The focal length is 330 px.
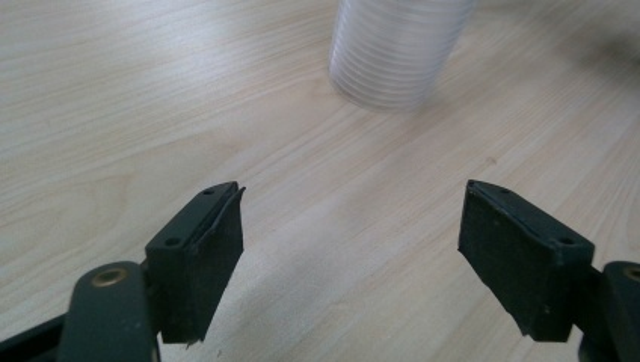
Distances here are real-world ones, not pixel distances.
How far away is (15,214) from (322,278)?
0.446ft

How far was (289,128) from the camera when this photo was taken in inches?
7.37

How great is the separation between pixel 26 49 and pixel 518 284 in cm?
27.1

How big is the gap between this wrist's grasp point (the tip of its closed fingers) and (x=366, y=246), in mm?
49

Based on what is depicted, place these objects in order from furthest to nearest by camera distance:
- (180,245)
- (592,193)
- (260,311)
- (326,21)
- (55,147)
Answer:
(326,21)
(592,193)
(55,147)
(260,311)
(180,245)

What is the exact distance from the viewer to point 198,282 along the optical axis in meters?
0.069

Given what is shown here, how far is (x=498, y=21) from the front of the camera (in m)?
0.286

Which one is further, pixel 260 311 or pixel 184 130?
pixel 184 130

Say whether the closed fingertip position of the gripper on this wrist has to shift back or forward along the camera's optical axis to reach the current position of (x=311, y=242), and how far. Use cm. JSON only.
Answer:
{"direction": "forward", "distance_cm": 3.9}

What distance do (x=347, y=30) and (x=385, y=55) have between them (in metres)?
0.025

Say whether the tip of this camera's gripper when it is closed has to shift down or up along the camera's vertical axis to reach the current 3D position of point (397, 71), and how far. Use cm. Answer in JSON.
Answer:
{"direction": "up", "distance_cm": 6.8}

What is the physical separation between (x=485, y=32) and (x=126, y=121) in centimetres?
27.7

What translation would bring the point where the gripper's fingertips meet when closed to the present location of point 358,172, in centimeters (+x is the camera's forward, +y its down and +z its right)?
(6.4, -1.2, 1.1)

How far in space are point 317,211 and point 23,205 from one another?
13.1 cm

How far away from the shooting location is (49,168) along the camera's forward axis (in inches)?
6.09

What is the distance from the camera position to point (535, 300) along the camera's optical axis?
0.071 metres

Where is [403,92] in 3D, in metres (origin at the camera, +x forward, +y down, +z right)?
(0.193, -0.052, 0.049)

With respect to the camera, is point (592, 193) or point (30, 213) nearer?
point (30, 213)

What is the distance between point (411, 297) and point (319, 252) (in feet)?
0.149

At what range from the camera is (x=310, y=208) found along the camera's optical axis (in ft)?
0.531

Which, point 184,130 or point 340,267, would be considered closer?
point 340,267

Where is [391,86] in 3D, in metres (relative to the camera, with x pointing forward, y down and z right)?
(0.189, -0.055, 0.041)

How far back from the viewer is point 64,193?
14.9 cm

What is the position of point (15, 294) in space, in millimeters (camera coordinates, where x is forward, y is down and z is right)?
(125, 44, -117)

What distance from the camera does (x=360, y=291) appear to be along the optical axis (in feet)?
0.470

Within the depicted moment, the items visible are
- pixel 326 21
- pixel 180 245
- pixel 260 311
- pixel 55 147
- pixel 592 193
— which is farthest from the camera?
pixel 326 21

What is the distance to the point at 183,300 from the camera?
0.219 ft
